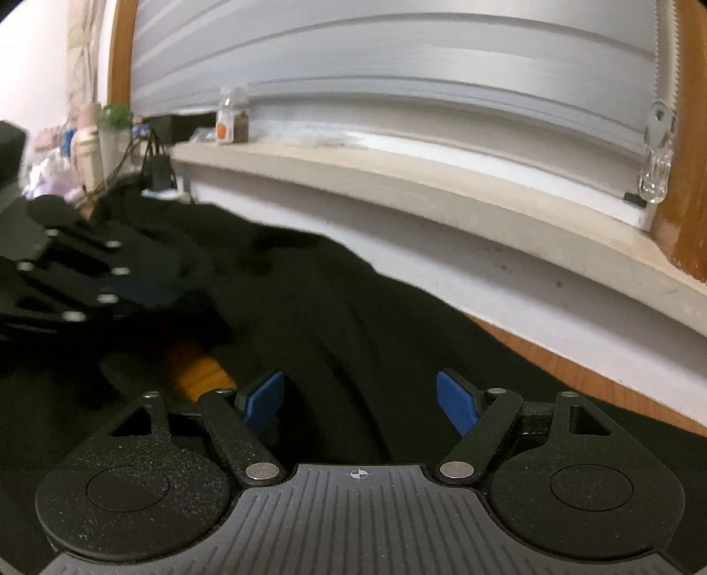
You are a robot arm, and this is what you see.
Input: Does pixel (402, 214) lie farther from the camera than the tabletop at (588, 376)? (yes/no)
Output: yes
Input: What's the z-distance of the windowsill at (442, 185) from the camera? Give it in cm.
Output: 22.6cm
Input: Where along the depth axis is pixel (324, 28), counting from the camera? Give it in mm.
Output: 321mm
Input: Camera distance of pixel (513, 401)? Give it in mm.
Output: 86mm
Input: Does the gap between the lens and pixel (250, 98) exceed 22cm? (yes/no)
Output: yes
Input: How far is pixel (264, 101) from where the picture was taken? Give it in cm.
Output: 42.8cm
